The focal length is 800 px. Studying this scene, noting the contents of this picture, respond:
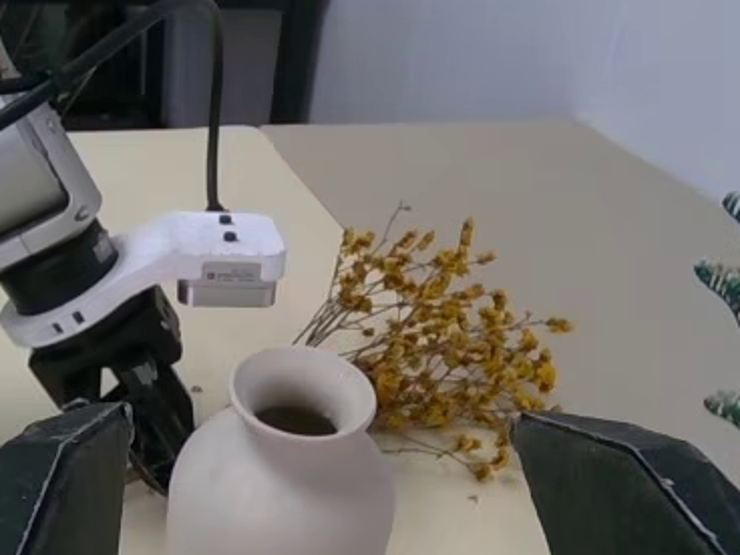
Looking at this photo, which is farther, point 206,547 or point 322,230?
point 322,230

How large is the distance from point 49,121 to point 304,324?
25.3cm

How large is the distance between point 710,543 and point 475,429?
38.9 cm

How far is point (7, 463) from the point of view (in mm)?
71

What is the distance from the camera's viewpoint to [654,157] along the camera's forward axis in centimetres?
84.5

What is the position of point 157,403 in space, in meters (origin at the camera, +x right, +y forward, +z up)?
(-0.089, 0.324, -0.053)

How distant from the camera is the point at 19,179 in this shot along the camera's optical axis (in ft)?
0.902

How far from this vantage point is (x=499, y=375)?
1.437 feet

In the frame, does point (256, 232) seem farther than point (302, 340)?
No

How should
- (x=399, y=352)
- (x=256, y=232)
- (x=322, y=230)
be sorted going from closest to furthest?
(x=256, y=232)
(x=399, y=352)
(x=322, y=230)

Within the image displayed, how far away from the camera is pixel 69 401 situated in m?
0.312

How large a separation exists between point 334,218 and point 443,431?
10.14 inches

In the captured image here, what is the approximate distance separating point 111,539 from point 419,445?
0.355 meters

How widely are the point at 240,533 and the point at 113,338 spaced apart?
109mm

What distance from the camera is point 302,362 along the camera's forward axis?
25.6 centimetres

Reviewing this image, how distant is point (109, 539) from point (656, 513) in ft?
0.189

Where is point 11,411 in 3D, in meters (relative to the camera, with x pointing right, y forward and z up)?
(-0.185, 0.387, -0.069)

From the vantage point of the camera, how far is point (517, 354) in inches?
17.05

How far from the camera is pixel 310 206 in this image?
66.6cm

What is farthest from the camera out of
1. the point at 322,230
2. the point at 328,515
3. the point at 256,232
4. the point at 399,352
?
the point at 322,230

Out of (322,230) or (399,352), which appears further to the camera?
(322,230)

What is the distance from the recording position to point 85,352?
30.5cm

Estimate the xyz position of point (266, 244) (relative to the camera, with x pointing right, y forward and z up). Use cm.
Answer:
(-4.1, 31.4, 1.3)
